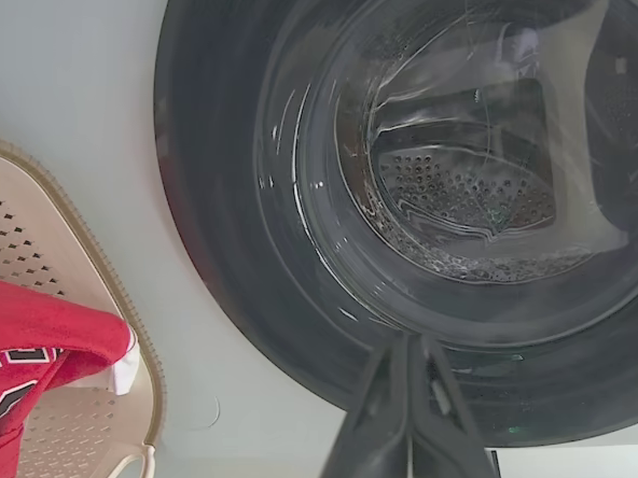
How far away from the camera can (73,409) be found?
0.445m

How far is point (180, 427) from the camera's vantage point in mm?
559

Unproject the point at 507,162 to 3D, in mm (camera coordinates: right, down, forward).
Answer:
(145, -59, 394)

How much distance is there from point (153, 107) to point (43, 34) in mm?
97

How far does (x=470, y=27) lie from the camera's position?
35.4 centimetres

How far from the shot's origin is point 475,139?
394 millimetres

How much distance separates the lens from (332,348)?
433 mm

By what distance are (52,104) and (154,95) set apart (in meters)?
0.093

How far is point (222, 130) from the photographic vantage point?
0.377 metres

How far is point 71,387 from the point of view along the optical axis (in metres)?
0.456

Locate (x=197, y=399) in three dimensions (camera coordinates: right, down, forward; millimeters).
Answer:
(-118, 161, 530)

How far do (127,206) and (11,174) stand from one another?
0.086 m

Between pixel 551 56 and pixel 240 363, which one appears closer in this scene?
pixel 551 56

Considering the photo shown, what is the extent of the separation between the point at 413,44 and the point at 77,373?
0.333 m

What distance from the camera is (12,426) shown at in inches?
14.22

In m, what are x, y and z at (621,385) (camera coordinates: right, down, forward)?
(0.256, 0.124, 0.404)

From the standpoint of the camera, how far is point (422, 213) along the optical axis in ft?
1.393

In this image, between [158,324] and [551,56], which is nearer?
[551,56]

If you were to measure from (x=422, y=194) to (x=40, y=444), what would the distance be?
1.168 feet
